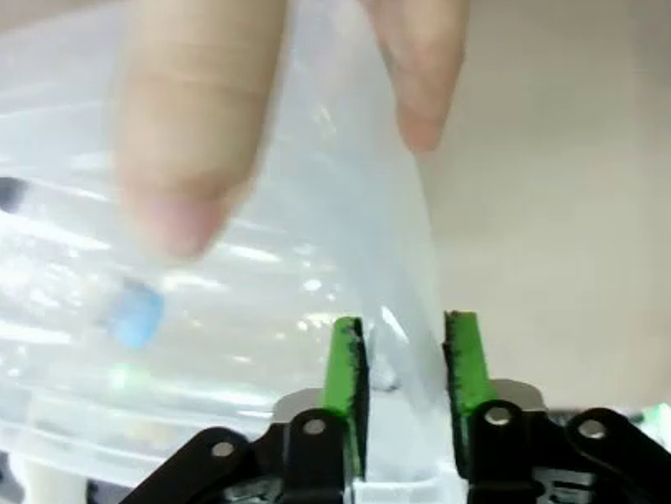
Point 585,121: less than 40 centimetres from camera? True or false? True.
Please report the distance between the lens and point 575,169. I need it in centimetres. Its depth is about 29.0 centimetres.
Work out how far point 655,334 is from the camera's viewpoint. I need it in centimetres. Point 655,334 sits about 36.7 centimetres away.
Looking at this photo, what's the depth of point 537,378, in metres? I'd say 0.431 metres.
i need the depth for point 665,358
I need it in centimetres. The depth is 38.4 centimetres.
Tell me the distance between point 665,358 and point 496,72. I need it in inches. roughly 10.3 inches
